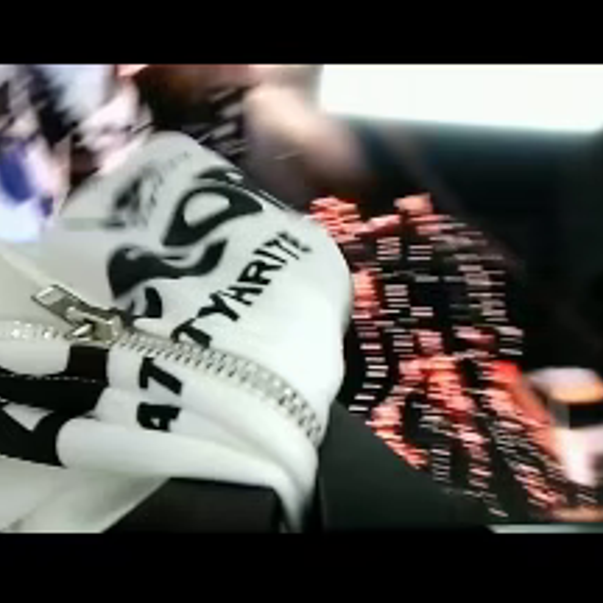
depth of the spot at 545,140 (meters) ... 0.441
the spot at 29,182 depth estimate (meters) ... 0.400
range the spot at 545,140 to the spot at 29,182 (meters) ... 0.326
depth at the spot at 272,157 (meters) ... 0.421
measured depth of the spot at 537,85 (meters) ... 0.441
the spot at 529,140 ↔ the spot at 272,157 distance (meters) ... 0.167
